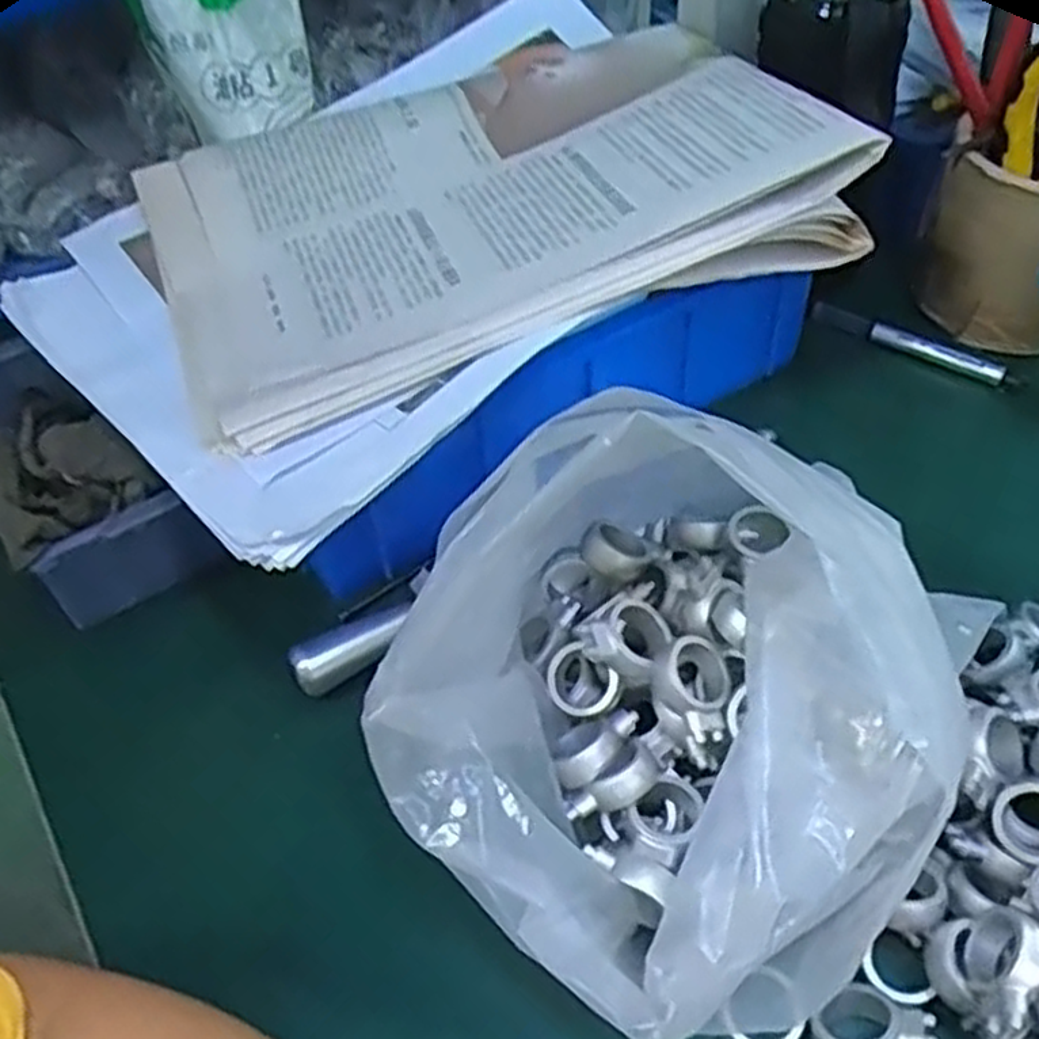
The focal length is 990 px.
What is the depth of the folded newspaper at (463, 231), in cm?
42.2
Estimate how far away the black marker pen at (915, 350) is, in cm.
50.9
